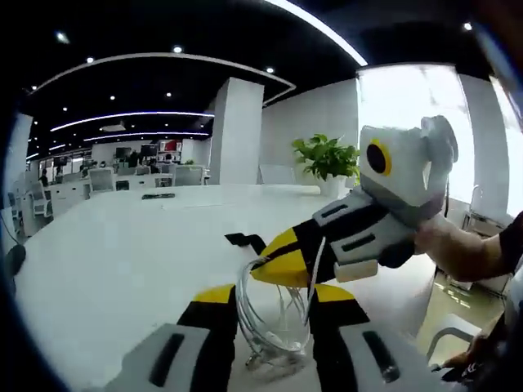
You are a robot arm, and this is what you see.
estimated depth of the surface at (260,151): 426.0 centimeters
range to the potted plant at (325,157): 83.0 centimeters
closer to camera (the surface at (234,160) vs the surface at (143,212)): the surface at (143,212)
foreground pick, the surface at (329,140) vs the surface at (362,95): the surface at (329,140)
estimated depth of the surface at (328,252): 11.8 centimeters
